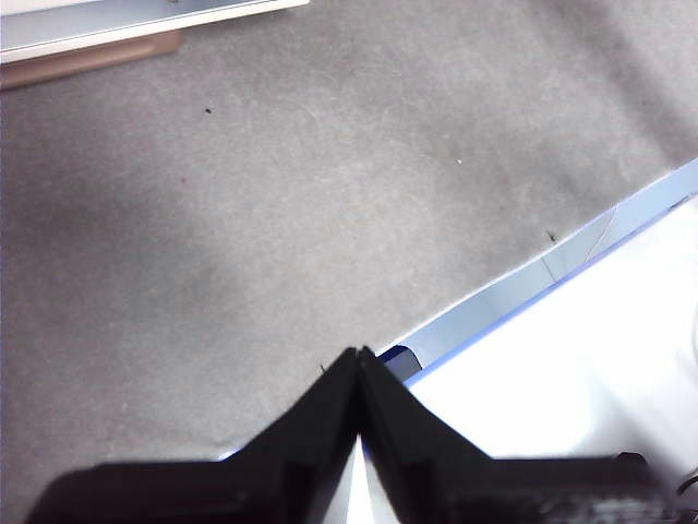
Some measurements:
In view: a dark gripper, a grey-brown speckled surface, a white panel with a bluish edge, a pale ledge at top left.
**Question:** Which is the far one, the point at [273, 197] or the point at [570, 137]?
**Answer:** the point at [570, 137]

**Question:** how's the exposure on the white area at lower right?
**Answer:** Overexposed, nearly blown out

**Question:** Which one's nearer, the point at [314, 102] or the point at [243, 301]?
**Answer:** the point at [243, 301]

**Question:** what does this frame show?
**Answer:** A dark, blurry gripper at the bottom edge over a grey-brown speckled surface, with a bright white panel with a bluish edge at lower right and a pale ledge at top left.

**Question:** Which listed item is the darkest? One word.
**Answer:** Gripper

